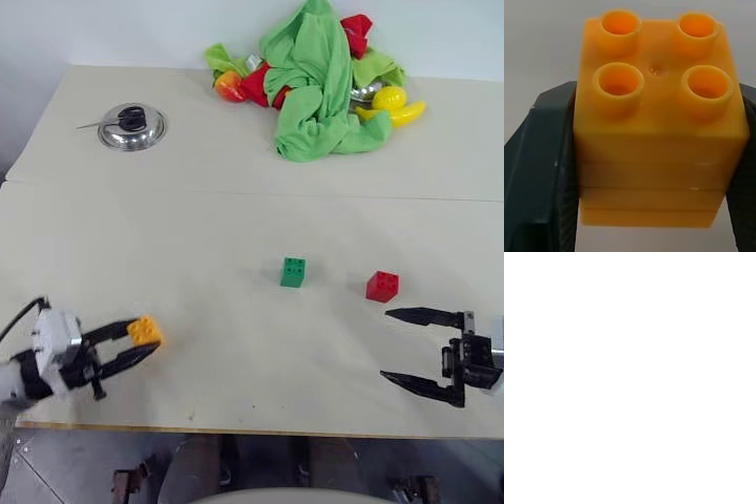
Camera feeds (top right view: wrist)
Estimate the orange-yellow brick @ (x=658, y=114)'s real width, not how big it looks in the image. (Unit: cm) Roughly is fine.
3
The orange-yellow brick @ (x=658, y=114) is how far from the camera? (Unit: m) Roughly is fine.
0.08
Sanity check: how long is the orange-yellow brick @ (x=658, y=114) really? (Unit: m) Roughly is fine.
0.05
